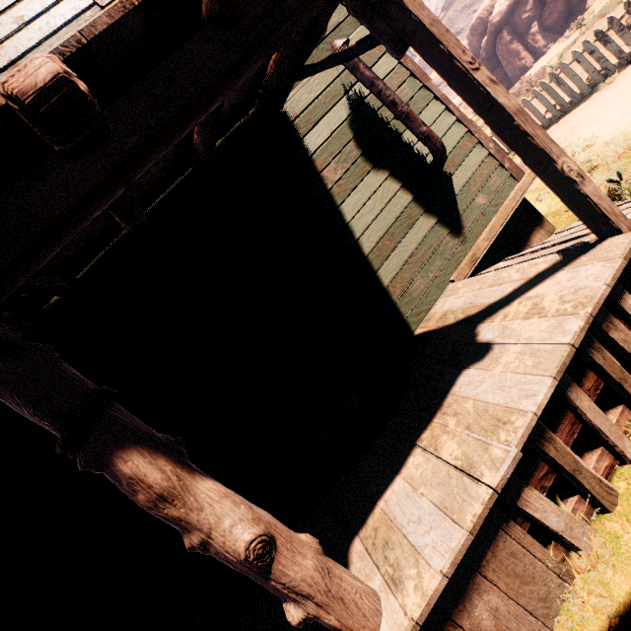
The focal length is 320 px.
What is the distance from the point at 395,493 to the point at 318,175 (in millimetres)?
3377

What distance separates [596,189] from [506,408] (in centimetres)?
171

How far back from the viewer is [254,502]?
3.30m

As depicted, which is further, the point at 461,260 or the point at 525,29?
the point at 525,29

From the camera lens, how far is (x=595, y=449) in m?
2.08

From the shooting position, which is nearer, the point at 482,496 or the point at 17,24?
the point at 482,496

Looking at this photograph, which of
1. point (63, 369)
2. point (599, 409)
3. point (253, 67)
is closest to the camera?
point (63, 369)

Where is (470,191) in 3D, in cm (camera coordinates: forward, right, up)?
(425, 209, 167)

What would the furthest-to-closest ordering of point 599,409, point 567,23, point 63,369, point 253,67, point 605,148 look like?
point 567,23, point 605,148, point 599,409, point 253,67, point 63,369

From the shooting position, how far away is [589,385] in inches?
81.7

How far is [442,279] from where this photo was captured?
404 cm

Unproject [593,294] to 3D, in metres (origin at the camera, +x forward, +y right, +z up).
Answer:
(2.06, 1.81, 0.14)

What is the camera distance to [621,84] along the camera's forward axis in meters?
6.46

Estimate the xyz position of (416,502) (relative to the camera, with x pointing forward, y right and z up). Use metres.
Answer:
(2.07, 0.66, -1.22)

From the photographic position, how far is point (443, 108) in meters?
4.27

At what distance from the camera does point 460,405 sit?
92.1 inches

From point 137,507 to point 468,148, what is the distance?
5.77m

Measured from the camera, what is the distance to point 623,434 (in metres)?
2.06

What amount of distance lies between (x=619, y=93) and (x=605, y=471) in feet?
26.3

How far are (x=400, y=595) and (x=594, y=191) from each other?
2.89 meters

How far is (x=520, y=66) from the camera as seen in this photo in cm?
1925

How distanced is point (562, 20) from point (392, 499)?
26.9 meters

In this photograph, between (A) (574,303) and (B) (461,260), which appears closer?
(A) (574,303)
